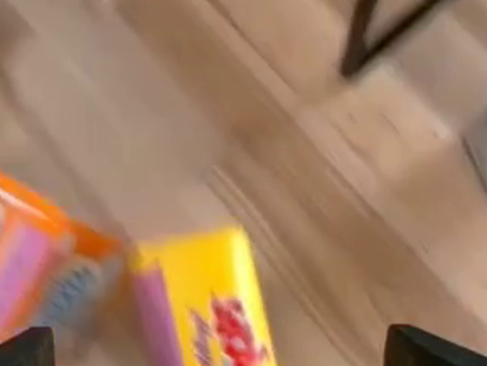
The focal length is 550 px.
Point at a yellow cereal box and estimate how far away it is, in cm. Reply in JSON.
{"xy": [194, 275], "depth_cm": 17.6}
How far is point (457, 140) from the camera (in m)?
0.291
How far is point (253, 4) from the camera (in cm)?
31.6
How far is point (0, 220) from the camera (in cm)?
18.8
